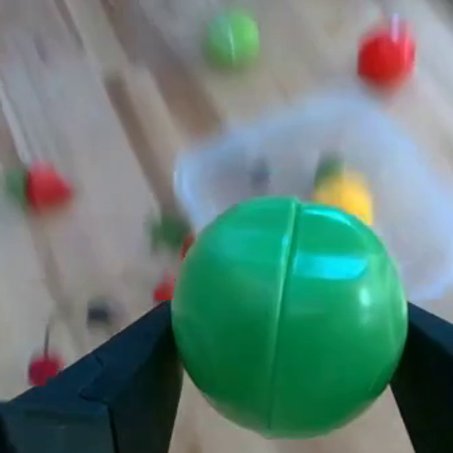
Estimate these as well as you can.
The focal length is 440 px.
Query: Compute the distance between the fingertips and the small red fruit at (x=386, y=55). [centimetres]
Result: 38.1 cm
